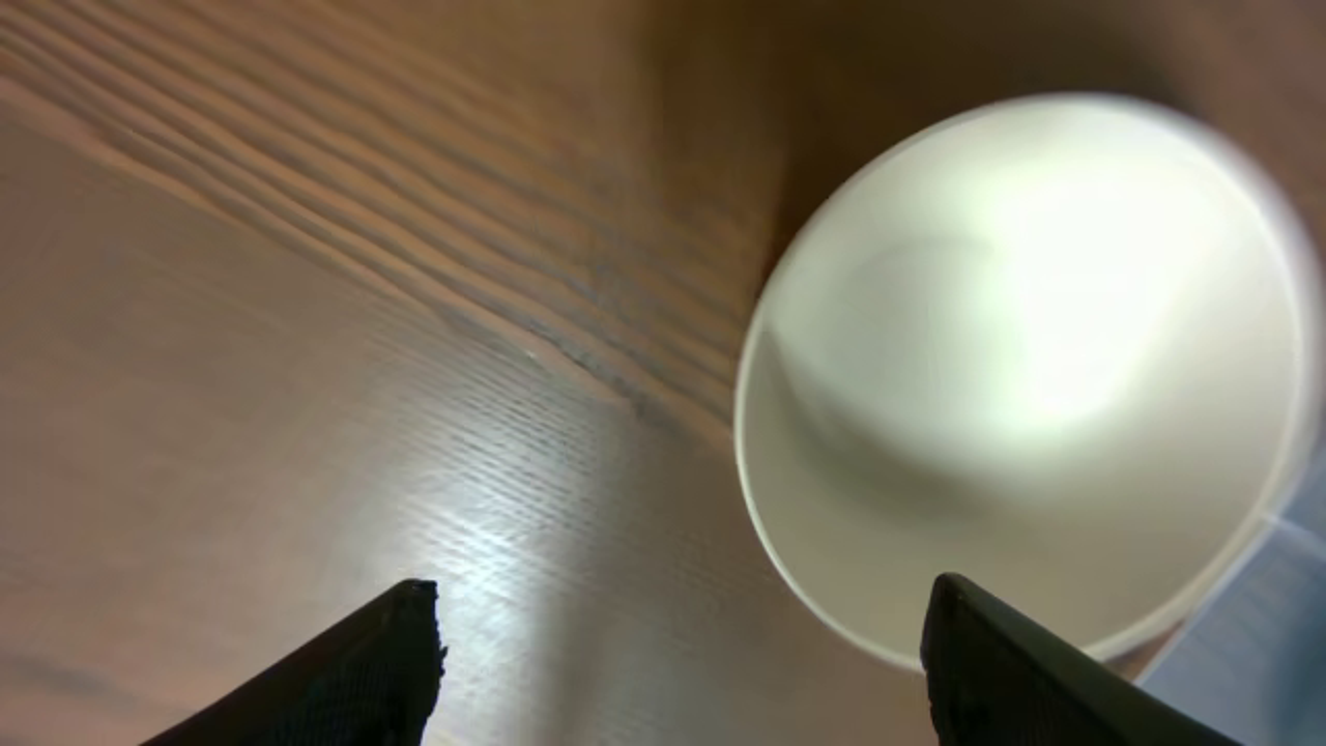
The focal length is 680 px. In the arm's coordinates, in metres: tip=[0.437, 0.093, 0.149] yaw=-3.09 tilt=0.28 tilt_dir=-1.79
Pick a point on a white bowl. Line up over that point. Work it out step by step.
White bowl: at (1028, 376)
Going straight down, the gripper lands at: (630, 389)
Gap right in the picture ≈ 0.151 m
Gap up in the picture ≈ 0.004 m
Picture right, in the arm's axes = (cos(yaw), sin(yaw)) = (cos(-3.09), sin(-3.09)) = (-0.999, -0.052)
Picture up, in the arm's axes = (-sin(yaw), cos(yaw)) = (0.052, -0.999)
Move = gap right * picture right + gap up * picture up = 0.151 * (-0.999, -0.052) + 0.004 * (0.052, -0.999) = (-0.151, -0.012) m
New position = tip + move = (0.437, 0.093) + (-0.151, -0.012) = (0.286, 0.081) m
Distance to move = sqrt((-0.151)^2 + (-0.012)^2) = 0.151 m
Lined up to begin with (within 0.02 m)? 0.151 >= 0.02, so no
